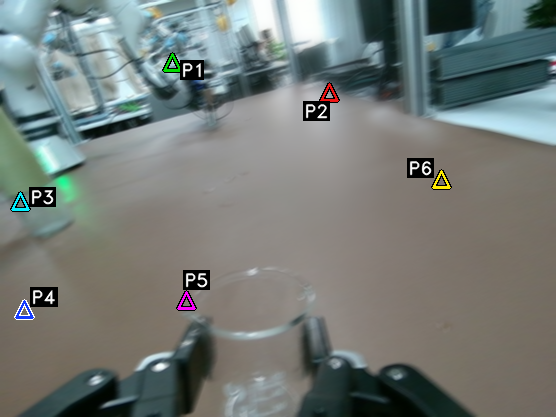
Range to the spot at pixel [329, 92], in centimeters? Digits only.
130.4

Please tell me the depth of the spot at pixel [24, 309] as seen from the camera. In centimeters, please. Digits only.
39.7

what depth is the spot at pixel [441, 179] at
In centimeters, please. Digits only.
45.4

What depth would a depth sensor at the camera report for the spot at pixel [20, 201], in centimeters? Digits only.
56.7

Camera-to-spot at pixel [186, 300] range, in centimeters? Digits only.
34.5

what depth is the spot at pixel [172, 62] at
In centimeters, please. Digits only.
124.6

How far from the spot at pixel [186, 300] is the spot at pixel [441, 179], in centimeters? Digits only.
36.0

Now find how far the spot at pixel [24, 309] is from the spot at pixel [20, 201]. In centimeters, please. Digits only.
25.5

